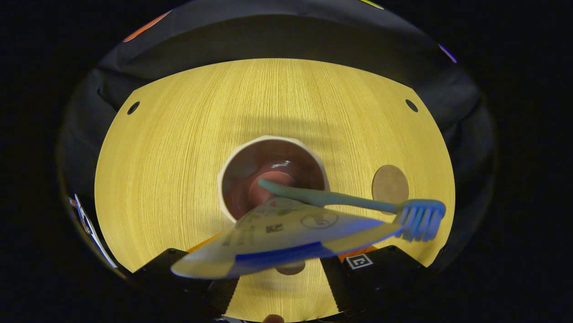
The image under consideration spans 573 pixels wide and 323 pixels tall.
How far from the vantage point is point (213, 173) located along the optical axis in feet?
0.83

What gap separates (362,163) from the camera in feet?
0.96

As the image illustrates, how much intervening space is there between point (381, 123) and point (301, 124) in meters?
0.24

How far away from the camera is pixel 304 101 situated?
33.2 cm

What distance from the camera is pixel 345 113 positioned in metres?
0.33

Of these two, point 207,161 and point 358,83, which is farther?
point 358,83

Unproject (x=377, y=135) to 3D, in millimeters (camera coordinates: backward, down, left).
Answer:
(-323, -77, -238)

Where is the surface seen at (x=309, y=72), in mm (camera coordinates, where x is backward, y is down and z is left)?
(-374, -317, -74)

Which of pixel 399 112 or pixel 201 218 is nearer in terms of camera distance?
pixel 201 218

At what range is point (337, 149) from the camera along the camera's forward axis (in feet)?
0.97

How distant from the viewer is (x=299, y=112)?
320 mm

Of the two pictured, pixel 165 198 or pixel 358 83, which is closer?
pixel 165 198

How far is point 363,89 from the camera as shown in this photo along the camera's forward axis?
1.245 feet

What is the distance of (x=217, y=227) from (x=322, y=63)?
612 mm

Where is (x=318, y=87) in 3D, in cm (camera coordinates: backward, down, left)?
(-35.5, -23.6, -8.9)

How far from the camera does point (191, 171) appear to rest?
250 millimetres

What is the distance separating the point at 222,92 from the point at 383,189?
1.575ft

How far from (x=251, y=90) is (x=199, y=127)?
0.17m

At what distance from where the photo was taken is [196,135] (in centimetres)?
27.7

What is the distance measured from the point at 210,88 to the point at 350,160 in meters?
0.42

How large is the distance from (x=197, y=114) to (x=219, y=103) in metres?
0.06
